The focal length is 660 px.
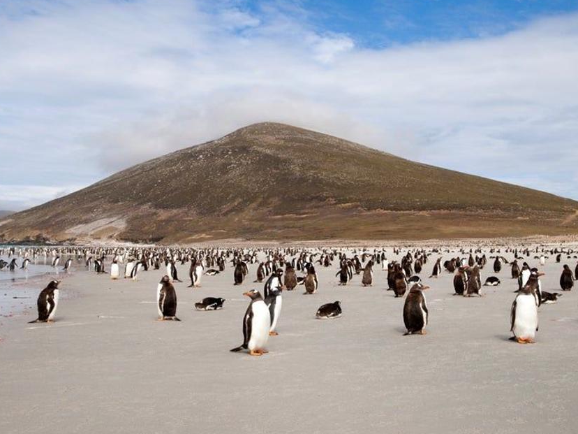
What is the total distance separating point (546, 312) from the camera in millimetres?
14628

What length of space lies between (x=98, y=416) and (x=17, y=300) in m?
14.8

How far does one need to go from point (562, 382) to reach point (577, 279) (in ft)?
63.9

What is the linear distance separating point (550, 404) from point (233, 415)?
3113 millimetres

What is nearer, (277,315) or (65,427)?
(65,427)

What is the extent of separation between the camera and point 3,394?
7.53m

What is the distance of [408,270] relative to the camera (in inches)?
1063

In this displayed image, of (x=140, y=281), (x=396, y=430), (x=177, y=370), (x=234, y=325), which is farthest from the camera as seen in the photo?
(x=140, y=281)

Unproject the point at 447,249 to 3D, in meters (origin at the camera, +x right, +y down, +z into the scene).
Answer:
(13.92, 2.84, 58.38)

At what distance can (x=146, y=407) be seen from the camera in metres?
6.80

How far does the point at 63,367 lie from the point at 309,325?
18.2 ft

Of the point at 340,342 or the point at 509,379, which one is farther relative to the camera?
the point at 340,342

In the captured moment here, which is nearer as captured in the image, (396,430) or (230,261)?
(396,430)

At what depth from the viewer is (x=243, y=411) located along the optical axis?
6.60 metres

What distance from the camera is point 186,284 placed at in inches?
1012

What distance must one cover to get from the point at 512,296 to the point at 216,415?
1372 cm

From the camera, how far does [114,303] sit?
18608 millimetres

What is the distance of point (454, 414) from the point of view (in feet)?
20.9

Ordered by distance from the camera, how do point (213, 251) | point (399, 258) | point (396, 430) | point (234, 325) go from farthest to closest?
point (213, 251) > point (399, 258) > point (234, 325) > point (396, 430)

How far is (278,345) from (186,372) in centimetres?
252

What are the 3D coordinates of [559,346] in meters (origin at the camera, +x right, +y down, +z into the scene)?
(4.04, 1.94, 9.98)

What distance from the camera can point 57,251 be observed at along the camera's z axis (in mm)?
74220

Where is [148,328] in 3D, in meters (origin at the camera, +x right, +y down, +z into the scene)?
(-2.81, 2.22, 13.18)
